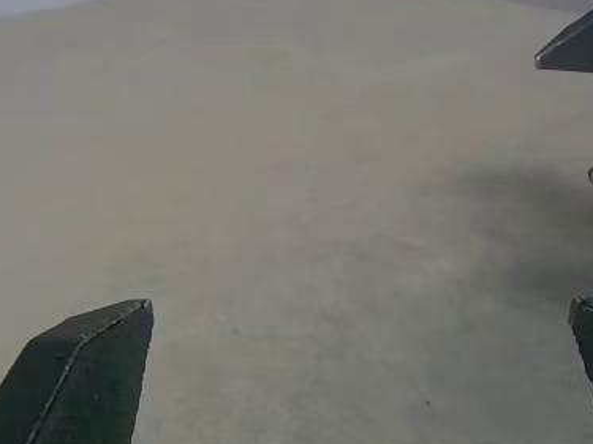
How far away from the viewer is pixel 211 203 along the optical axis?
0.927ft

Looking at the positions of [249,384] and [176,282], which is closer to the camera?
[249,384]

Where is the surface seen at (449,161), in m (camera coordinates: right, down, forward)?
(0.076, -0.029, 0.311)

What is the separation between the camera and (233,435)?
172 mm

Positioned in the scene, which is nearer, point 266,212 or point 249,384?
point 249,384

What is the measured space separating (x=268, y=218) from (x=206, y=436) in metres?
0.115

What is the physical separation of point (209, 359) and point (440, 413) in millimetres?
73

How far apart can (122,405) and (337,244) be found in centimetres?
16.9

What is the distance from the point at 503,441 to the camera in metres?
0.168

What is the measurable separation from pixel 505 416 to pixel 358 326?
5.5cm

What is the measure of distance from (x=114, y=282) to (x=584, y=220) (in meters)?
0.191

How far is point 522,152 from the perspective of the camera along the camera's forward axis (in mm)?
320

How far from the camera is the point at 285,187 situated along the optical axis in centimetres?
29.2

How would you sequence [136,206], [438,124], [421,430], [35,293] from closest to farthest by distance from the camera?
[421,430]
[35,293]
[136,206]
[438,124]

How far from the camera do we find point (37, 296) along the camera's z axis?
0.229m

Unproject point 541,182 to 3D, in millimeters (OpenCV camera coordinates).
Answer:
(113, -18, 289)

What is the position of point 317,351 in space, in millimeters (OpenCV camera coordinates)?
(7, 42, 199)

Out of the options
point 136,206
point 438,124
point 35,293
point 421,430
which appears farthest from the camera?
point 438,124

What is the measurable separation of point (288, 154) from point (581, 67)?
0.140 metres

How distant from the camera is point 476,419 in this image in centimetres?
17.4

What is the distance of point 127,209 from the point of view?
0.280 meters

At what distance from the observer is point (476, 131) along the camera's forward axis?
1.131 ft
